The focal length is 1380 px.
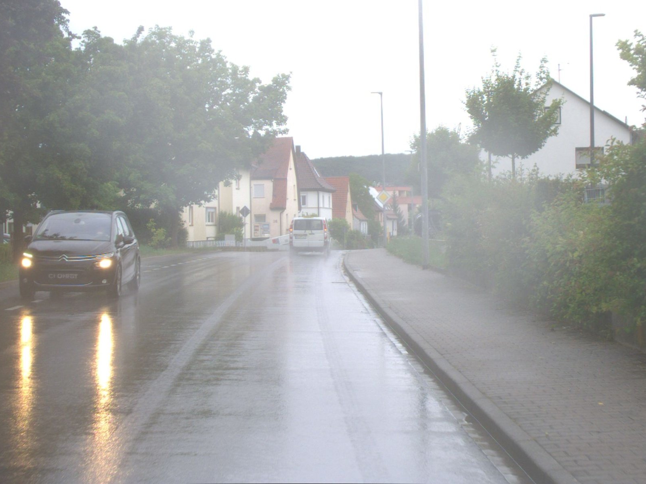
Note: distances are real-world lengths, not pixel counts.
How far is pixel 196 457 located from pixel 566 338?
7745 mm

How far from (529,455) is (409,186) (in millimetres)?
64637

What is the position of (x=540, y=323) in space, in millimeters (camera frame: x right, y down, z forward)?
(2753, 1027, 17531)

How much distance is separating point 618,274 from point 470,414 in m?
3.04

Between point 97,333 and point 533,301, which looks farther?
point 97,333

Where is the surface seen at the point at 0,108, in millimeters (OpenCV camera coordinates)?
(-6286, -2582, 26810)

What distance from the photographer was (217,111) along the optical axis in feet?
229

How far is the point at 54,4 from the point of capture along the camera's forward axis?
25.9 m

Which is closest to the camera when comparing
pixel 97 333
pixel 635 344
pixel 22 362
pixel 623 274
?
pixel 623 274

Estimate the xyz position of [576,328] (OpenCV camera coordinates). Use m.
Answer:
(2.99, 1.02, 16.39)

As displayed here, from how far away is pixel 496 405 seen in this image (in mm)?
10584

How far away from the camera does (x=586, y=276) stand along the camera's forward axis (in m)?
15.7

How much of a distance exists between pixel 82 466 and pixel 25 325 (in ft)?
90.1

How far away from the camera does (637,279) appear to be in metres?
13.1

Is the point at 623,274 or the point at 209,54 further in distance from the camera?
the point at 209,54

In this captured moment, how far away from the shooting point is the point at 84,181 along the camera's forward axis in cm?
3516

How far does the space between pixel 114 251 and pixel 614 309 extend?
511 inches

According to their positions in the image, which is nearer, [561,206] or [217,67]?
[561,206]

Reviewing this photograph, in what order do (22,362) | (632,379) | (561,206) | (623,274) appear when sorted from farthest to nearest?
(22,362) → (561,206) → (623,274) → (632,379)

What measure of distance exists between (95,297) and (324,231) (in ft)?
130

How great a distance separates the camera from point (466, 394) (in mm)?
11652

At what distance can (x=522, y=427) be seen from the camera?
939cm

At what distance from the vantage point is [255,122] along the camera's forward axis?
6611 centimetres
